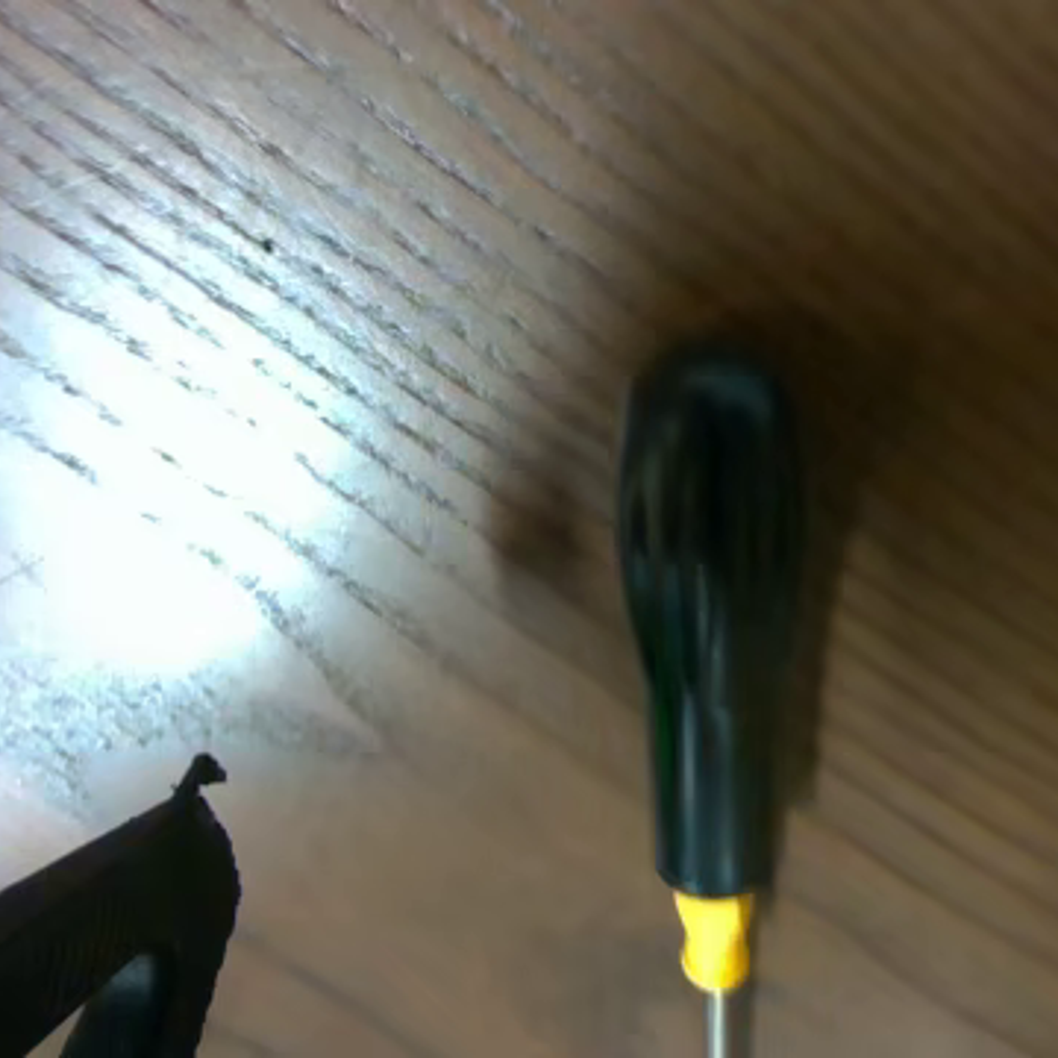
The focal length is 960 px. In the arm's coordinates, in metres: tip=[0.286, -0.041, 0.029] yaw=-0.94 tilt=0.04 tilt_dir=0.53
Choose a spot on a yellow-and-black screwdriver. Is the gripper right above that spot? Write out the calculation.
Yellow-and-black screwdriver: at (709, 504)
Going straight down, the gripper lands at: (646, 707)
Error right in the picture ≈ 0.007 m
Error up in the picture ≈ 0.028 m
Picture right, in the arm's axes = (cos(yaw), sin(yaw)) = (cos(-0.94), sin(-0.94)) = (0.590, -0.808)
Picture up, in the arm's axes = (-sin(yaw), cos(yaw)) = (0.808, 0.590)
Move = error right · picture right + error up · picture up = 0.007 · (0.590, -0.808) + 0.028 · (0.808, 0.590) = (0.027, 0.011) m
Goal = tip + move = (0.286, -0.041) + (0.027, 0.011) = (0.313, -0.030) m
Distance to move = √(0.027² + 0.011²) = 0.029 m
Lined up (within 0.02 m)? 0.029 ≥ 0.02, so no
